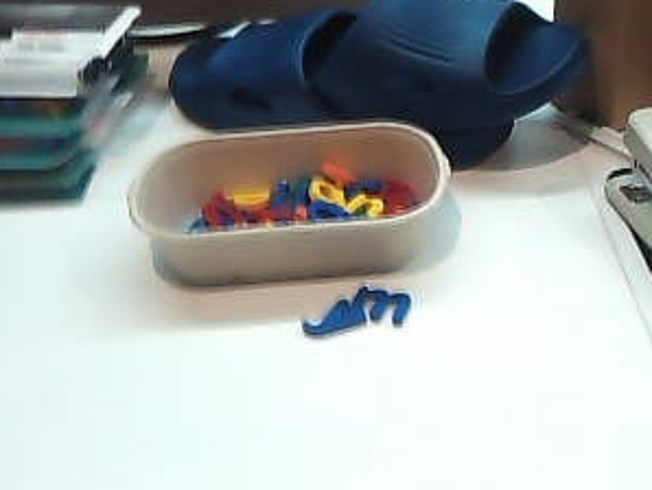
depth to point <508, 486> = 46.8 centimetres
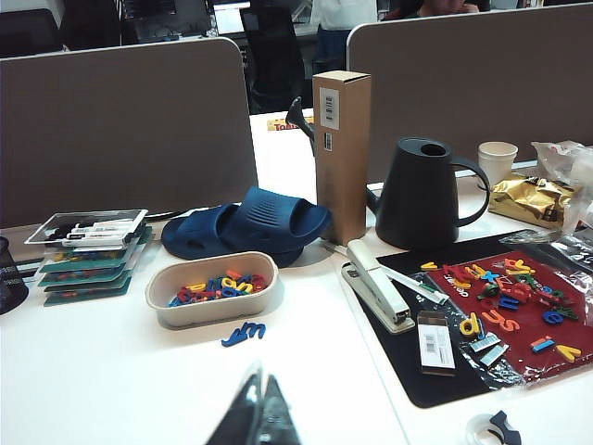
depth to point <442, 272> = 67.4 centimetres
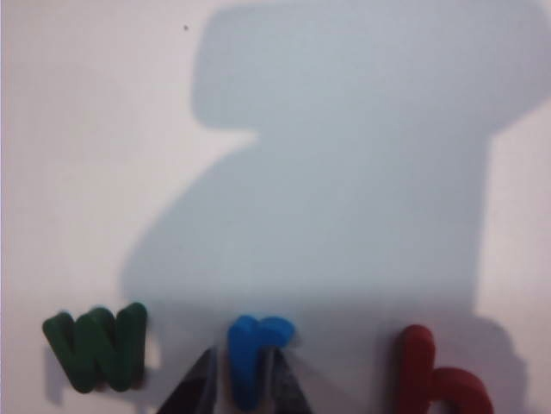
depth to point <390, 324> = 9.2 centimetres
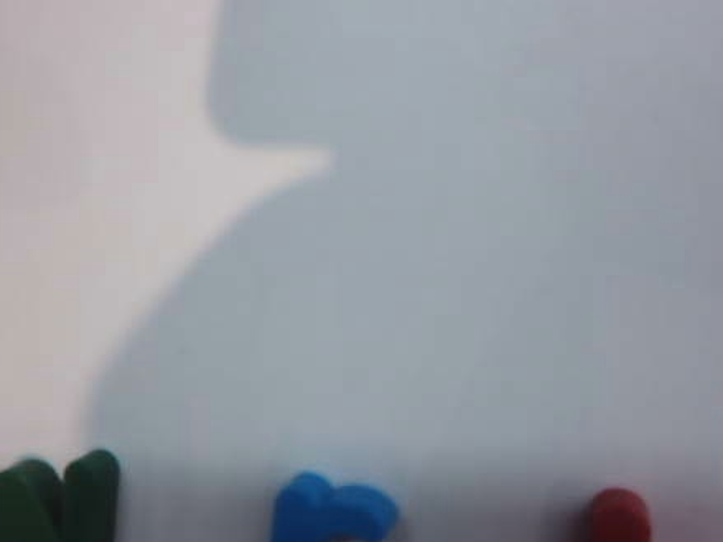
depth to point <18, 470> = 11.4 centimetres
